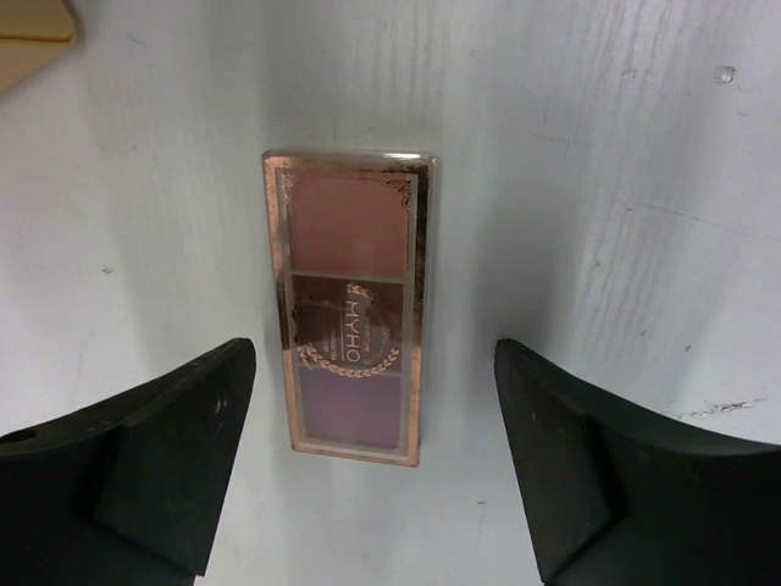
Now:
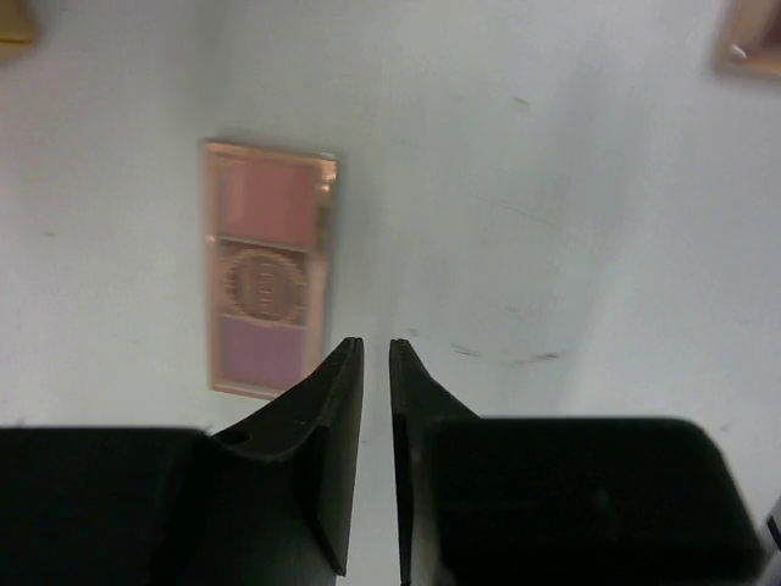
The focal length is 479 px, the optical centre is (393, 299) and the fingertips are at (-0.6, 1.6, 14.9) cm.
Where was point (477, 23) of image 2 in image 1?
out of view
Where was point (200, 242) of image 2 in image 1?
[270, 280]
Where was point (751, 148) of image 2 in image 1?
out of view
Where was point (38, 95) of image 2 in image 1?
[84, 104]
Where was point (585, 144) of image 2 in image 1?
out of view
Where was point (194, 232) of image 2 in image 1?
[263, 268]
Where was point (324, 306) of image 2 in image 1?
[427, 349]
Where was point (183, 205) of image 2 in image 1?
[249, 235]
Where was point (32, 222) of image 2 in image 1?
[85, 258]
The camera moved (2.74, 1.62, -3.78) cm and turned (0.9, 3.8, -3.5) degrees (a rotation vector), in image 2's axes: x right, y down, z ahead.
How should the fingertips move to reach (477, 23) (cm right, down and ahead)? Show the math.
In image 1: out of view, so can't triangulate
Depth ≈ 14.7 cm
Right of the camera = (x − centre x) × depth ÷ focal length = (477 − 393) × 14.7 ÷ 479 = 2.6 cm
Down from the camera = (y − centre y) × depth ÷ focal length = (23 − 299) × 14.7 ÷ 479 = -8.5 cm
Offset = (right, down, depth) − fingertips = (2.6, -8.5, 14.7) − (-0.6, 1.6, 14.9) = (3.2, -10.1, -0.2) cm
Between the fingers? no
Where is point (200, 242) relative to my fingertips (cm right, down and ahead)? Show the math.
In image 1: (270, 280)
Lens distortion: small
With the camera's turn undone = (270, 280) rotated by (-0.9, -3.8, 3.5) degrees = (237, 279)
Shift in x = 237 − 200 = 37 px
Pixels from centre = 237 − 393 = -156 px
Depth = (focal length × move right − pixels from centre × move ahead) ÷ shift = (479 × 2.74 − (-156) × (-3.78)) ÷ 37 = (1312.46 − 589.68) ÷ 37 = 722.78 ÷ 37 = 19.5 cm
Right of the camera = (x − centre x) × depth ÷ focal length = (200 − 393) × 19.5 ÷ 479 = -7.9 cm
Down from the camera = (y − centre y) × depth ÷ focal length = (242 − 299) × 19.5 ÷ 479 = -2.3 cm
Offset = (right, down, depth) − fingertips = (-7.9, -2.3, 19.5) − (-0.6, 1.6, 14.9) = (-7.3, -3.9, 4.6) cm
Between the fingers? no
